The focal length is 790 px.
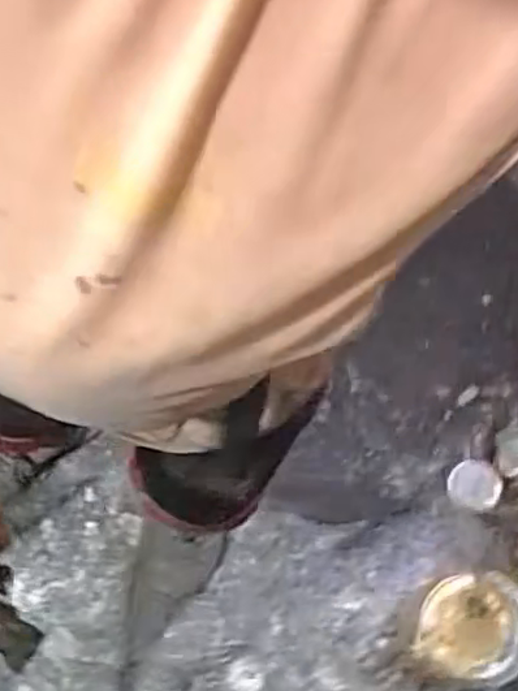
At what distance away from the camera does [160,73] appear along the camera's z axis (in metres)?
0.247

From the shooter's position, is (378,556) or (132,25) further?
(378,556)

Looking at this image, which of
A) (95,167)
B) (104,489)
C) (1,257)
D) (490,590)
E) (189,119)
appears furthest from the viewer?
(104,489)

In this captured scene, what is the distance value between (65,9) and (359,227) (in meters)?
0.118

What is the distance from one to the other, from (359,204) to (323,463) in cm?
117.7

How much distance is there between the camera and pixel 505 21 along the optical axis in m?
0.222

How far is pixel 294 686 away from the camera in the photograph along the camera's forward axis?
4.143 feet

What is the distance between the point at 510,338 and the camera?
155.3 centimetres

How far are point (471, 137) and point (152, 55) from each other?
101mm

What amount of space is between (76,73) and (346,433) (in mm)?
1228

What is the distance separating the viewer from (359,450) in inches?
56.36

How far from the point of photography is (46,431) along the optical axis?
139.6 centimetres

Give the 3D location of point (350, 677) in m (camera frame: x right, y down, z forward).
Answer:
(0.153, 0.552, 1.280)

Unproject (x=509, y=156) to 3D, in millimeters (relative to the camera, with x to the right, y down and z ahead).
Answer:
(80, -60, 263)

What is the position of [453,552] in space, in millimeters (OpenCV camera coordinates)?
(341, 363, 1377)

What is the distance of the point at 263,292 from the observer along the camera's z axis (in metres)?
0.311

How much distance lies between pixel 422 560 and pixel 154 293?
1157 millimetres

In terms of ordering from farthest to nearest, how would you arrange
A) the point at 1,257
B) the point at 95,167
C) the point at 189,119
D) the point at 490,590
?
1. the point at 490,590
2. the point at 1,257
3. the point at 95,167
4. the point at 189,119

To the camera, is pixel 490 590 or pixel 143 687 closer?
pixel 490 590

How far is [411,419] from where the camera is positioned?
4.779ft

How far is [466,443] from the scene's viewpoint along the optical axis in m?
1.467

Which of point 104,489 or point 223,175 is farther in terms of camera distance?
point 104,489

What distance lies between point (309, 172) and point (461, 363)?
1.303m
